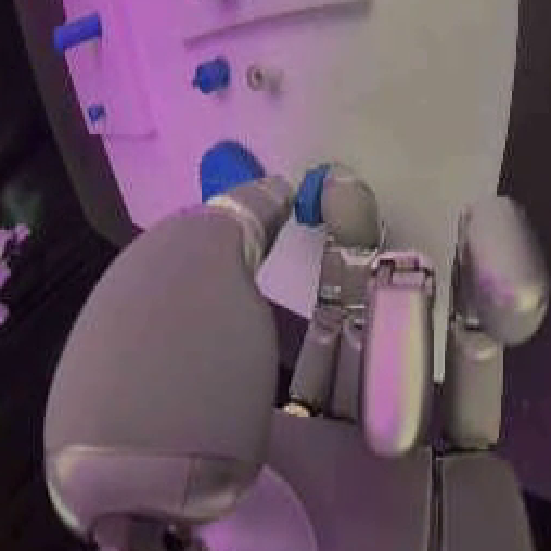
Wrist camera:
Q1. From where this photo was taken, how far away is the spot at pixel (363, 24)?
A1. 3.6 inches or so.

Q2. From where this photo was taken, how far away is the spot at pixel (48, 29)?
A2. 10.9 inches or so.

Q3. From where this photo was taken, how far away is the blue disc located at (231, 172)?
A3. 6.7 inches or so.

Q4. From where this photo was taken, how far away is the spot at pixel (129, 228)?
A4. 16.5 inches or so.

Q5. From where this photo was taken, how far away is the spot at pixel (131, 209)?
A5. 14.5 inches or so.

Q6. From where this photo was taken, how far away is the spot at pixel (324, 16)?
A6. 3.9 inches or so.

